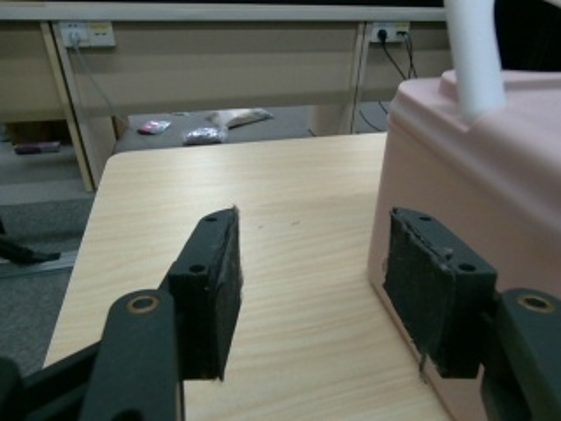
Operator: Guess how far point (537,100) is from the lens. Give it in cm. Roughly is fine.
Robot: Somewhere near 18 centimetres.
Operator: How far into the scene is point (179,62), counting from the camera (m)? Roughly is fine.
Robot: Maybe 1.49 metres.
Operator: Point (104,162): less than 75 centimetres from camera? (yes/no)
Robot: No.
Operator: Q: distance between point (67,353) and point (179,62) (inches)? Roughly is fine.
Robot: They're about 57 inches apart.
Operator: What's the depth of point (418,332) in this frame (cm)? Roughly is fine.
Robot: I'd say 8 centimetres.
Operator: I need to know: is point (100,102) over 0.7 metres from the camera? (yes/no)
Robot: Yes.
